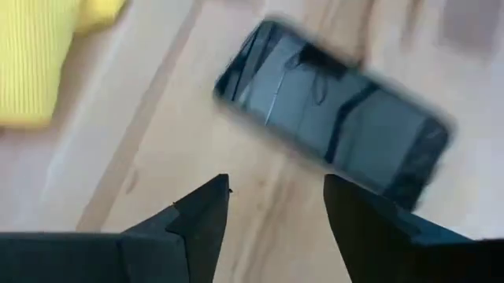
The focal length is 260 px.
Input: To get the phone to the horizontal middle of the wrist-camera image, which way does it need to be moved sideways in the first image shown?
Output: left
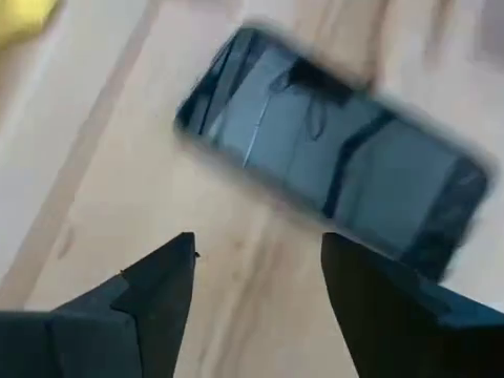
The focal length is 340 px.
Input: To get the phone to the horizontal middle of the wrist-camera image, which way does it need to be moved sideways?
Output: left
